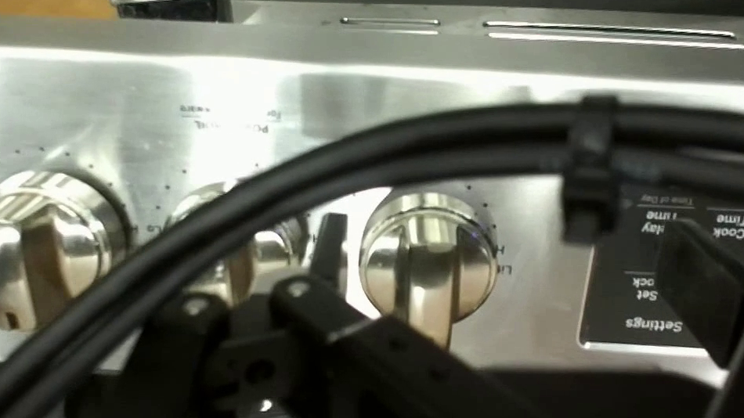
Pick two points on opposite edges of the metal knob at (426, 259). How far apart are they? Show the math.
Actual size ≈ 5.1 cm
Endpoints: (366, 226), (489, 295)
Size in the image = sqrt((489 - 366)^2 + (295 - 226)^2) = 141 px
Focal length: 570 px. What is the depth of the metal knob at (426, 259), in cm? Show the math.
Depth = focal length * actual size / size in the image = 570 * 5.1 / 141 = 20.6 cm
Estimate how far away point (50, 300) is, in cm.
20.2
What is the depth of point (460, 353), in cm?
23.5
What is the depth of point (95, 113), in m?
0.206
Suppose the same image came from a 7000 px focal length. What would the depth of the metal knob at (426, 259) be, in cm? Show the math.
Depth = focal length * actual size / size in the image = 7000 * 5.1 / 141 = 253.2 cm
